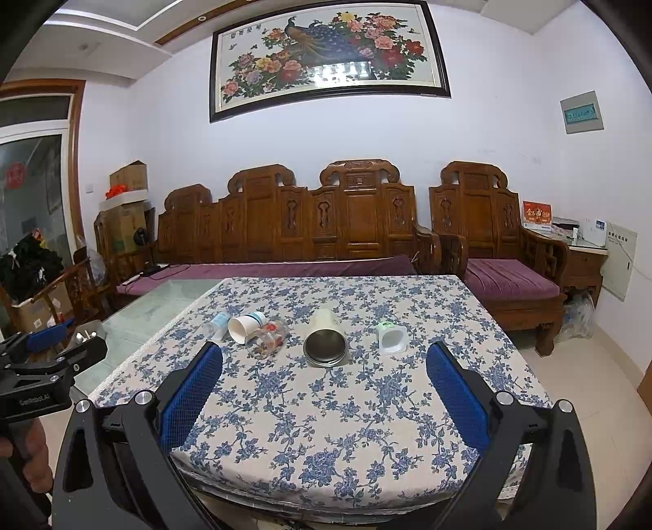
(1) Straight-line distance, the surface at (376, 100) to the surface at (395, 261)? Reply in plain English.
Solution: distance from the surface at (376, 100) to the surface at (395, 261) is roughly 1.12m
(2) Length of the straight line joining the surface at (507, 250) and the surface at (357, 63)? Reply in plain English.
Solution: Measured point to point, the surface at (507, 250) and the surface at (357, 63) are 1.67m apart.
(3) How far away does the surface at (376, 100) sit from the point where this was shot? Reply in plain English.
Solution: The surface at (376, 100) sits 1.39m from the camera.
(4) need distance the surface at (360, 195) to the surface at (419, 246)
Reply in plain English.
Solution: The Euclidean distance from the surface at (360, 195) to the surface at (419, 246) measures 0.53m.
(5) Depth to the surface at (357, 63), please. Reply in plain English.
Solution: The surface at (357, 63) is at a depth of 1.29m.
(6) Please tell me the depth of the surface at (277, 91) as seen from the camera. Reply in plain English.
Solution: From the lens, the surface at (277, 91) is about 1.45m away.
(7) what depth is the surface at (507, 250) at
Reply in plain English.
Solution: The estimated depth of the surface at (507, 250) from the camera is 1.37m.
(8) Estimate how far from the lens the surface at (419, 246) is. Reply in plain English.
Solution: From the lens, the surface at (419, 246) is about 1.32m away.
